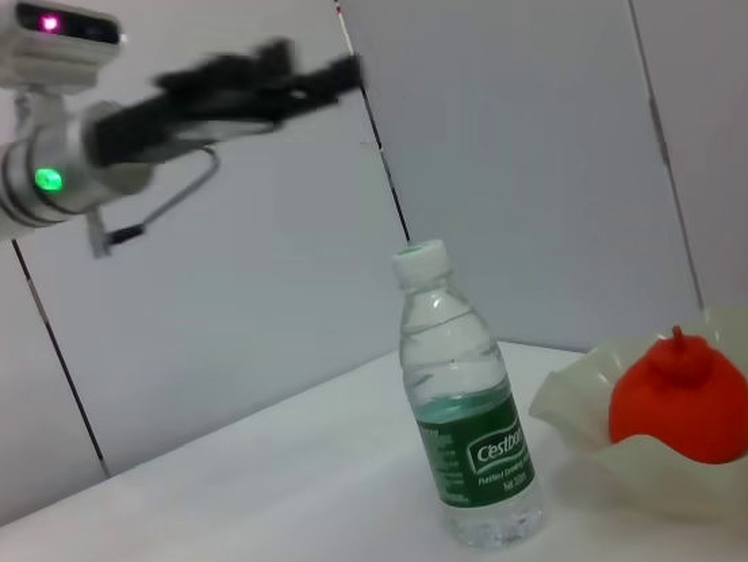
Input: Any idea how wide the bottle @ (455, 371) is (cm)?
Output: 5.6 centimeters
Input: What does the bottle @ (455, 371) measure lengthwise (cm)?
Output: 17.8 centimeters
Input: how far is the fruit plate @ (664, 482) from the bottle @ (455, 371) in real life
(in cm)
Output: 12.4 centimeters
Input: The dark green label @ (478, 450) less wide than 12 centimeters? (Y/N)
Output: Y
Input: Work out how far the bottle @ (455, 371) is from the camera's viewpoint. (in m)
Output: 0.449 meters
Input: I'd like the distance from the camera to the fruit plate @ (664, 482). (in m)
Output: 0.437 meters
